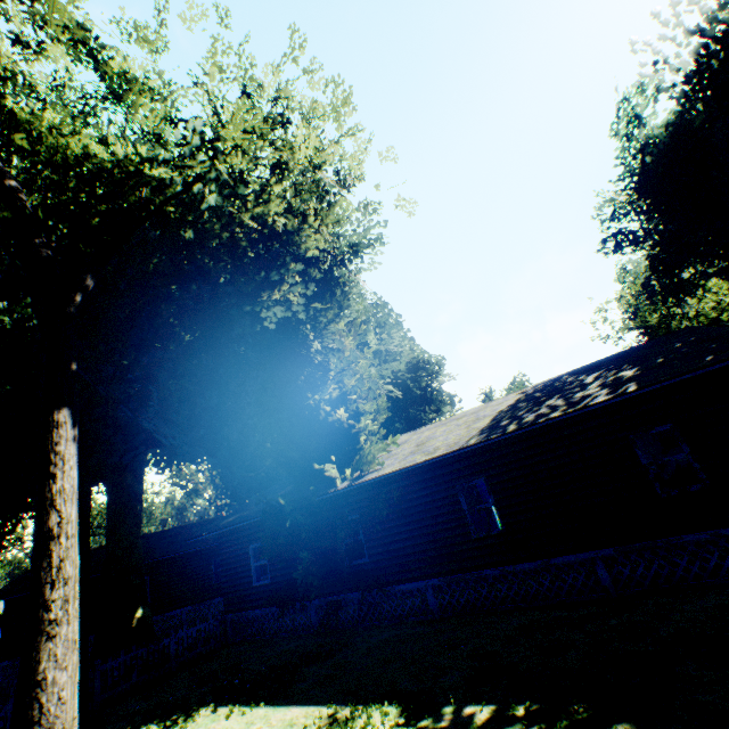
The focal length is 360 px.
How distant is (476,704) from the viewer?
20.3 feet

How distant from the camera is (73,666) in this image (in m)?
5.40

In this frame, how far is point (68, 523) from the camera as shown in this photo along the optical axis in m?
6.09

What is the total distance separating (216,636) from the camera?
1545 centimetres

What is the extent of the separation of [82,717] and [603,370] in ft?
61.4

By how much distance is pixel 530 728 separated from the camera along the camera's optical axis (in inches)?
207

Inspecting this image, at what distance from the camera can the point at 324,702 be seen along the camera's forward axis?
25.6 feet

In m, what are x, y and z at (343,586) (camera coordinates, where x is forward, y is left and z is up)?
(13.27, 0.77, -8.06)

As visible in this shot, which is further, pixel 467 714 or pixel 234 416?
pixel 234 416

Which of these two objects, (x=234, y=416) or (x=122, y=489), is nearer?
(x=234, y=416)

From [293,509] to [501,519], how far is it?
7.38 meters

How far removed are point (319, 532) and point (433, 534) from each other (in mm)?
4453

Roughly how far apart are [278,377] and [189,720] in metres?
10.1

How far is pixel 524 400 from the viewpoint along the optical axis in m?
13.4

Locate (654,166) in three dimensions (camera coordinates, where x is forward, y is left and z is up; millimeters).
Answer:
(21250, -16900, 11521)

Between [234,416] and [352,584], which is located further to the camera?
[234,416]

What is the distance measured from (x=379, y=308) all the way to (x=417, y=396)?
768cm

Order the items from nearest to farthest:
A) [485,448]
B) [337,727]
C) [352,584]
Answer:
[337,727] → [485,448] → [352,584]

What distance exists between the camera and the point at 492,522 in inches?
754

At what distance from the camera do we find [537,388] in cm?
1459

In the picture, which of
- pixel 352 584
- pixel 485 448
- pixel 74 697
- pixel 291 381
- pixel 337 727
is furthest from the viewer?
pixel 291 381

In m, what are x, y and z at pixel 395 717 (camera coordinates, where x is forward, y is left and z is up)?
(6.48, -0.56, -6.27)

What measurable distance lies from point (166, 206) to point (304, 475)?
1089 centimetres
